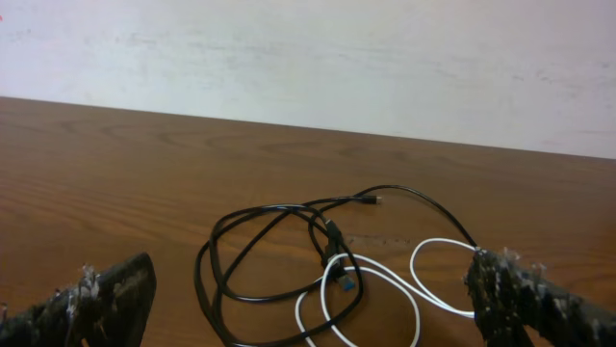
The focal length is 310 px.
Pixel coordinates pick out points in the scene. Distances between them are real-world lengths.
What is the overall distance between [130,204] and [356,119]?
1.317 ft

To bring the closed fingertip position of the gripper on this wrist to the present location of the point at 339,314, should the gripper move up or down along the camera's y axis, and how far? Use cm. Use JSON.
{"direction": "down", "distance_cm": 8.8}

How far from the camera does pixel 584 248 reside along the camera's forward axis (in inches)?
14.03

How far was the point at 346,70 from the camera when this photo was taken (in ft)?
1.810

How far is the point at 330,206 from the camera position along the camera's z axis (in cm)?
40.4

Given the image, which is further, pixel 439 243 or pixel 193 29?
pixel 193 29

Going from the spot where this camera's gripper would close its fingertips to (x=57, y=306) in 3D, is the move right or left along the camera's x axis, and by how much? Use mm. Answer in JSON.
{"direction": "left", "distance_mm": 51}

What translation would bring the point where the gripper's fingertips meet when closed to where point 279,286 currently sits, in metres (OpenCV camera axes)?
(-0.024, 0.074, 0.202)

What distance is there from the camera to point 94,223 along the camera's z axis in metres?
0.362

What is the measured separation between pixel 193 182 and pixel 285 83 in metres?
0.257

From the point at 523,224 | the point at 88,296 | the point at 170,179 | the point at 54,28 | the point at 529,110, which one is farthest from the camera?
the point at 54,28

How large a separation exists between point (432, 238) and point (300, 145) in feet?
0.910

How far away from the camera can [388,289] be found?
297 mm

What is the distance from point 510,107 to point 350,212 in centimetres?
37.0

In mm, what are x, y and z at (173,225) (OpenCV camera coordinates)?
(-154, 62, 365)

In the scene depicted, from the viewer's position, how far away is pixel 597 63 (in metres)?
0.491

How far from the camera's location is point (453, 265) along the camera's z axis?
32.7 cm

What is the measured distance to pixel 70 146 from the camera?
0.515m

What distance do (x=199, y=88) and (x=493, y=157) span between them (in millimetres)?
558

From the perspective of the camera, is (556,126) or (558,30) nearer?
(558,30)

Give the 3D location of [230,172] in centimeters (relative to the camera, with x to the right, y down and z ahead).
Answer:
(-11.2, 0.0, 46.9)

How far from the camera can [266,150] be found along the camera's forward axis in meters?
0.528

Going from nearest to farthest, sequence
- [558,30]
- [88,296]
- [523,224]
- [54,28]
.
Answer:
[88,296] < [523,224] < [558,30] < [54,28]

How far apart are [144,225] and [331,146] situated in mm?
318

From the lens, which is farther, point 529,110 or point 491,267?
point 529,110

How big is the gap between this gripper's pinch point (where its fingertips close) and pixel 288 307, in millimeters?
202

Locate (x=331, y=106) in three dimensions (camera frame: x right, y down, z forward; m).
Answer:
(0.050, -0.123, 0.588)
